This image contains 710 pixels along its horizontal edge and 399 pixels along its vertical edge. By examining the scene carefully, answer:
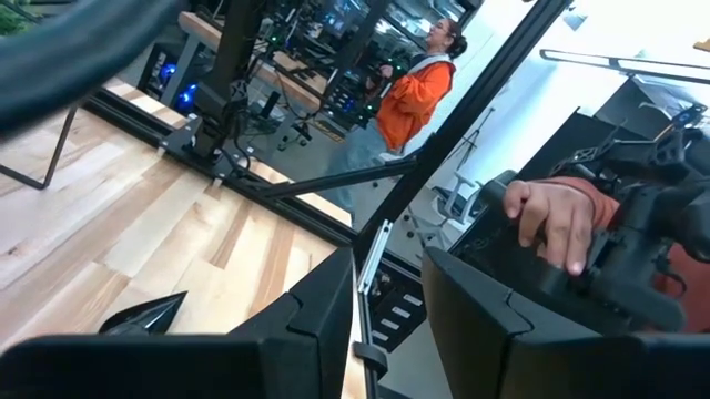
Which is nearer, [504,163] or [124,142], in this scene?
[124,142]

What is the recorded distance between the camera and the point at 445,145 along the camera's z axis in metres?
0.65

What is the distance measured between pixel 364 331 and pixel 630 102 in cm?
408.3

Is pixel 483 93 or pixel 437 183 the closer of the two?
pixel 483 93

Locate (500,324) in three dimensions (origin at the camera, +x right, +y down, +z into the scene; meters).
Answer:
(0.025, 0.021, 0.062)

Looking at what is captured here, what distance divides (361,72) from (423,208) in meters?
1.49

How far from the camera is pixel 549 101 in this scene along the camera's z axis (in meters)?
3.45

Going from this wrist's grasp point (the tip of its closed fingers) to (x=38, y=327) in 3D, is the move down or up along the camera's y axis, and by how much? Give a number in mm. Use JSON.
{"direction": "down", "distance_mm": 88}

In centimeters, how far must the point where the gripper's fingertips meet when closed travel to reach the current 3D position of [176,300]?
34.9

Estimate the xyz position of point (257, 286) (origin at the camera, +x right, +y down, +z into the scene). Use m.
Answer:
(-0.140, 0.118, 0.507)

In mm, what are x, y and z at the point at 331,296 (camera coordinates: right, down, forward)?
(-5, 19, 73)

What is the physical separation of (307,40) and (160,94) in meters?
1.11

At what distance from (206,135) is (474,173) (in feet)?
10.81

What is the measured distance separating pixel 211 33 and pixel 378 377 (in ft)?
5.72

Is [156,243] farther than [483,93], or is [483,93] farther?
[483,93]

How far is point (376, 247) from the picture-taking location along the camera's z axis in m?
0.69

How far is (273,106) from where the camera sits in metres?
2.82

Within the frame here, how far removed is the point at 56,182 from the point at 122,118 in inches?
8.64

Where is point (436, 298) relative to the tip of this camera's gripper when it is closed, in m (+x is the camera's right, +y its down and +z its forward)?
(0.010, 0.006, -0.017)

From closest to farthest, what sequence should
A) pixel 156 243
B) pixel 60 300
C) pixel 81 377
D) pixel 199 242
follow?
pixel 81 377 < pixel 60 300 < pixel 156 243 < pixel 199 242

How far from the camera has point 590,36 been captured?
3.21m

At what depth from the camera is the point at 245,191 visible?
2.231 ft

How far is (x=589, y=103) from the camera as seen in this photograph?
335.0cm

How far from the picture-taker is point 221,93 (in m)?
0.59

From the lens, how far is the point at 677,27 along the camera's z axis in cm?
234.9

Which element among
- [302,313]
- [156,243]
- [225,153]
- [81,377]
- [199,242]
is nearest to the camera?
[81,377]

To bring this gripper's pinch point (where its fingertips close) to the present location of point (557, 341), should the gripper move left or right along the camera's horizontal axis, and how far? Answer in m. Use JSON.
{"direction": "right", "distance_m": 0.017}
